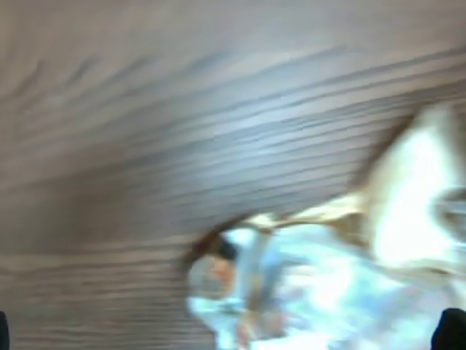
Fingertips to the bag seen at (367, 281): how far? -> ~20.3 centimetres.
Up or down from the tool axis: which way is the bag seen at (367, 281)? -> Down.
